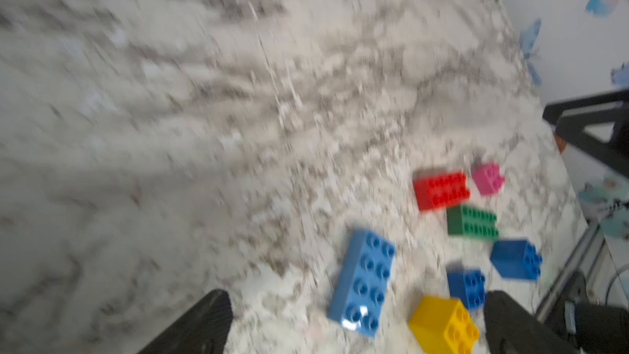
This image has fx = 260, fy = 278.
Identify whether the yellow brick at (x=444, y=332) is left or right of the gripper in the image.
To center on the yellow brick at (x=444, y=332), the arm must translate right.

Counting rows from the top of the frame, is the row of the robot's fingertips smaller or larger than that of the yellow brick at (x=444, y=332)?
The row number is smaller for the robot's fingertips.

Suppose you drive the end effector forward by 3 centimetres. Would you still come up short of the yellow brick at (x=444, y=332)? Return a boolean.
True

